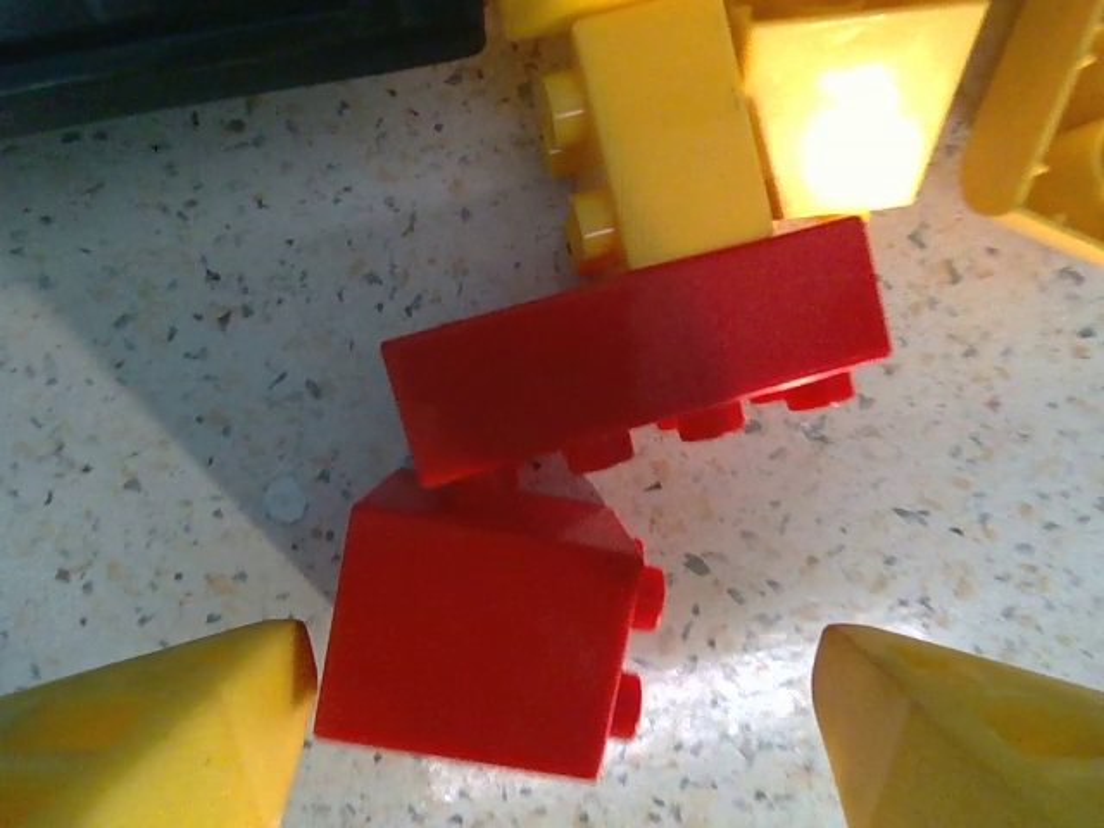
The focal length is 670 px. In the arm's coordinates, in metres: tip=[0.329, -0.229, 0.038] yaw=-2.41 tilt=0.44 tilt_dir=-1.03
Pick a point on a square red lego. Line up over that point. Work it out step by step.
Square red lego: at (483, 630)
Going straight down, the gripper lands at: (561, 659)
Offset right in the image ≈ -0.011 m
Offset up in the image ≈ 0.007 m
Image right, in the arm's axes = (cos(yaw), sin(yaw)) = (cos(-2.41), sin(-2.41)) = (-0.744, -0.668)
Image up, in the arm's axes = (-sin(yaw), cos(yaw)) = (0.668, -0.744)
Move = offset right × image right + offset up × image up = -0.011 × (-0.744, -0.668) + 0.007 × (0.668, -0.744) = (0.013, 0.002) m
Target = tip + move = (0.329, -0.229) + (0.013, 0.002) = (0.342, -0.227) m
Distance to move = √(0.013² + 0.002²) = 0.013 m
Already lined up (within 0.02 m)? 0.013 < 0.02, so yes
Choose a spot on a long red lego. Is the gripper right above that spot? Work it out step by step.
Long red lego: at (639, 354)
Going straight down, the gripper lands at: (561, 659)
Offset right in the image ≈ 0.010 m
Offset up in the image ≈ 0.042 m
Image right, in the arm's axes = (cos(yaw), sin(yaw)) = (cos(-2.41), sin(-2.41)) = (-0.744, -0.668)
Image up, in the arm's axes = (-sin(yaw), cos(yaw)) = (0.668, -0.744)
Move = offset right × image right + offset up × image up = 0.010 × (-0.744, -0.668) + 0.042 × (0.668, -0.744) = (0.021, -0.038) m
Target = tip + move = (0.329, -0.229) + (0.021, -0.038) = (0.350, -0.267) m
Distance to move = √(0.021² + (-0.038)²) = 0.043 m
Lined up (within 0.02 m)? 0.043 ≥ 0.02, so no
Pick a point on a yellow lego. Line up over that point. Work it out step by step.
Yellow lego: at (664, 130)
Going straight down, the gripper lands at: (561, 659)
Offset right in the image ≈ 0.012 m
Offset up in the image ≈ 0.071 m
Image right, in the arm's axes = (cos(yaw), sin(yaw)) = (cos(-2.41), sin(-2.41)) = (-0.744, -0.668)
Image up, in the arm's axes = (-sin(yaw), cos(yaw)) = (0.668, -0.744)
Move = offset right × image right + offset up × image up = 0.012 × (-0.744, -0.668) + 0.071 × (0.668, -0.744) = (0.038, -0.061) m
Target = tip + move = (0.329, -0.229) + (0.038, -0.061) = (0.367, -0.290) m
Distance to move = √(0.038² + (-0.061)²) = 0.072 m
Already lined up (within 0.02 m)? 0.072 ≥ 0.02, so no
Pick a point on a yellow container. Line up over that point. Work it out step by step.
Yellow container: at (863, 104)
Going straight down, the gripper lands at: (561, 659)
Offset right in the image ≈ 0.041 m
Offset up in the image ≈ 0.077 m
Image right, in the arm's axes = (cos(yaw), sin(yaw)) = (cos(-2.41), sin(-2.41)) = (-0.744, -0.668)
Image up, in the arm's axes = (-sin(yaw), cos(yaw)) = (0.668, -0.744)
Move = offset right × image right + offset up × image up = 0.041 × (-0.744, -0.668) + 0.077 × (0.668, -0.744) = (0.021, -0.085) m
Target = tip + move = (0.329, -0.229) + (0.021, -0.085) = (0.350, -0.314) m
Distance to move = √(0.021² + (-0.085)²) = 0.088 m
Already lined up (within 0.02 m)? 0.088 ≥ 0.02, so no
